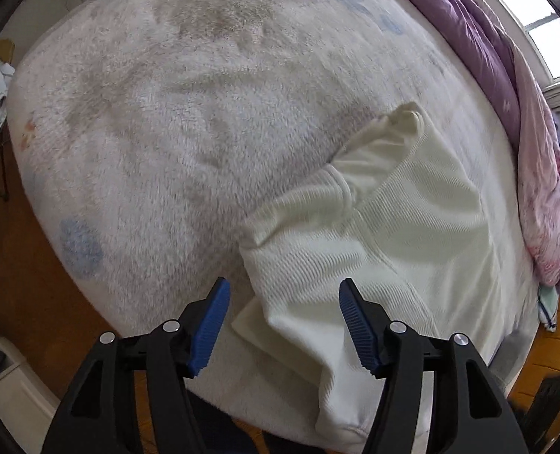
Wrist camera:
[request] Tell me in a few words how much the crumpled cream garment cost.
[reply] Can't tell from the photo.
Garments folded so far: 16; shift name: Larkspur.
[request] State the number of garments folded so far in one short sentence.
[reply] So far, 16 garments have been folded.
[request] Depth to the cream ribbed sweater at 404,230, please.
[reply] approximately 7.2 inches
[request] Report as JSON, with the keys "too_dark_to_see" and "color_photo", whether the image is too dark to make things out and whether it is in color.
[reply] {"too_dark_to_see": false, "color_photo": true}
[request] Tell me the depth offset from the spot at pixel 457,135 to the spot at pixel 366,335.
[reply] approximately -8.7 inches
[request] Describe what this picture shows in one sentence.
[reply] A crumpled cream garment with ribbed edges lies on a pale, fuzzy cover, with two dark gripper fingers reaching in from the bottom.
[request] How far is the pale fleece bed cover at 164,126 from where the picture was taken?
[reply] approximately 7.2 inches
